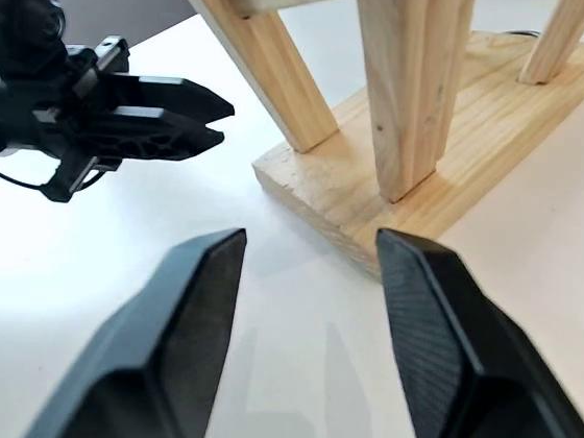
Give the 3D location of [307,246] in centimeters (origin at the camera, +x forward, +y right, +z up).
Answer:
(20.7, 1.0, -1.8)

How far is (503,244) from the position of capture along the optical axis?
0.164 meters

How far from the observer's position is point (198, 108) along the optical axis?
21.7 centimetres

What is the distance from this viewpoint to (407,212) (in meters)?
0.171

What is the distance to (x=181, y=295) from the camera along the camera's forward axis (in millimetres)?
62

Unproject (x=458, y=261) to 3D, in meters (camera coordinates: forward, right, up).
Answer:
(0.068, 0.036, -0.009)

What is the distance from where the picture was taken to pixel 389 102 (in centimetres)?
12.7

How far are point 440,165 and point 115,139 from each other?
190 millimetres

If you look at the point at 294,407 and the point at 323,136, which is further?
the point at 323,136

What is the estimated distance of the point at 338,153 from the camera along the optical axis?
0.223 meters

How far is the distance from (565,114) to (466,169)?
101 mm

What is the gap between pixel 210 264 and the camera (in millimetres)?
72

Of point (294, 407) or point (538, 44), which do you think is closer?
point (294, 407)

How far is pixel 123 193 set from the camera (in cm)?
31.4

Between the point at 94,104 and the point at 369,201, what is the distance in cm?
17.3

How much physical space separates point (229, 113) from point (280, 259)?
0.341 ft

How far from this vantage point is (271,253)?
8.29 inches

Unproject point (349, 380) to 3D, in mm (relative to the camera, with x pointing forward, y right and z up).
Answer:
(144, 27, -74)

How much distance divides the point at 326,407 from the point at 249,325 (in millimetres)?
60

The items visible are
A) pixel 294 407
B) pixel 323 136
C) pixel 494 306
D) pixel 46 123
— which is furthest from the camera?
pixel 323 136

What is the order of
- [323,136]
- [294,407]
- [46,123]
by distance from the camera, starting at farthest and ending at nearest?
[323,136], [46,123], [294,407]

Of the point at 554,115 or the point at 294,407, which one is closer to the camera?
the point at 294,407

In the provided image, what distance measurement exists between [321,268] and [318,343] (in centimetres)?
4.6
